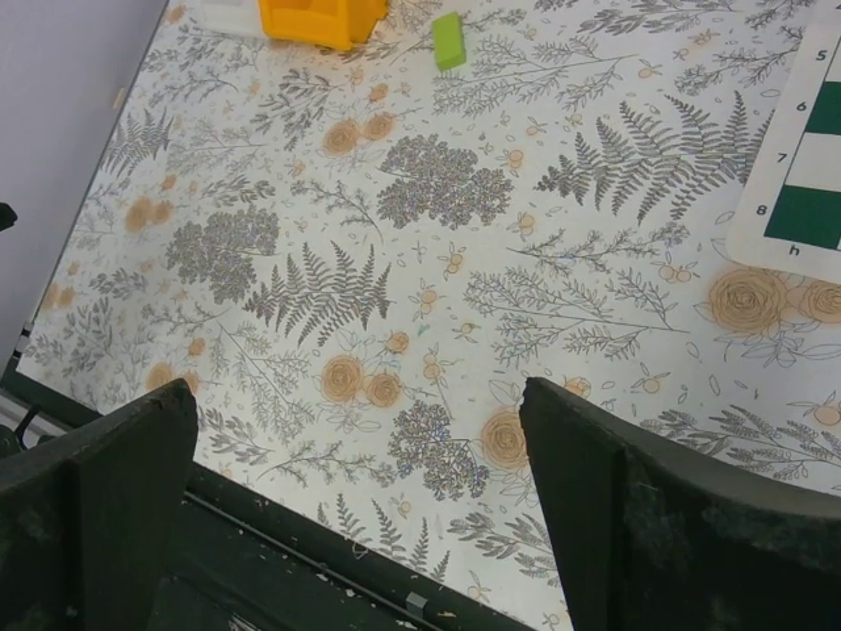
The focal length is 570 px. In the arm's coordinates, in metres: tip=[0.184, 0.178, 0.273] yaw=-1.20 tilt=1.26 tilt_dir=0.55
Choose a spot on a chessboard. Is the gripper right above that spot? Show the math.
Chessboard: pixel (821, 222)
Going straight down, the gripper lands at: (561, 467)
Error right in the picture ≈ 0.168 m
Error up in the picture ≈ 0.135 m
Picture right, in the arm's axes = (cos(yaw), sin(yaw)) = (cos(-1.20), sin(-1.20)) = (0.362, -0.932)
Picture up, in the arm's axes = (-sin(yaw), cos(yaw)) = (0.932, 0.362)
Move = error right × picture right + error up × picture up = 0.168 × (0.362, -0.932) + 0.135 × (0.932, 0.362) = (0.187, -0.108) m
Target = tip + move = (0.184, 0.178) + (0.187, -0.108) = (0.371, 0.070) m
Distance to move = √(0.187² + (-0.108)²) = 0.216 m
Lined up (within 0.02 m)? 0.216 ≥ 0.02, so no
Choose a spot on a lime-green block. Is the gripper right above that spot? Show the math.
Lime-green block: pixel (455, 58)
Going straight down, the gripper lands at: (561, 467)
Error right in the picture ≈ -0.047 m
Error up in the picture ≈ 0.353 m
Picture right, in the arm's axes = (cos(yaw), sin(yaw)) = (cos(-1.20), sin(-1.20)) = (0.362, -0.932)
Picture up, in the arm's axes = (-sin(yaw), cos(yaw)) = (0.932, 0.362)
Move = error right × picture right + error up × picture up = -0.047 × (0.362, -0.932) + 0.353 × (0.932, 0.362) = (0.312, 0.172) m
Target = tip + move = (0.184, 0.178) + (0.312, 0.172) = (0.496, 0.350) m
Distance to move = √(0.312² + 0.172²) = 0.356 m
Lined up (within 0.02 m)? 0.356 ≥ 0.02, so no
